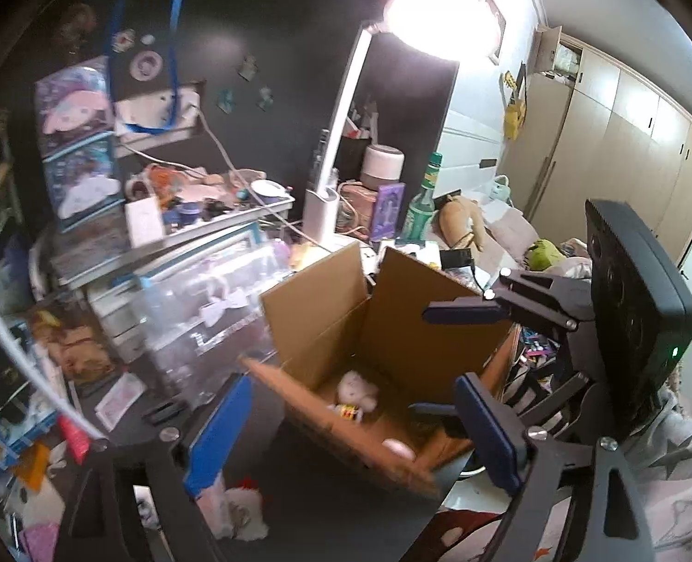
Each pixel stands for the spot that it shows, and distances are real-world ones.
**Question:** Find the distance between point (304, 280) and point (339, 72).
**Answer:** 21.6 inches

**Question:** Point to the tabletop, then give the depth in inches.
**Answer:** (308, 529), 7.9 inches

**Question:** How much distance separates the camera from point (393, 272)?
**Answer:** 11.6 inches

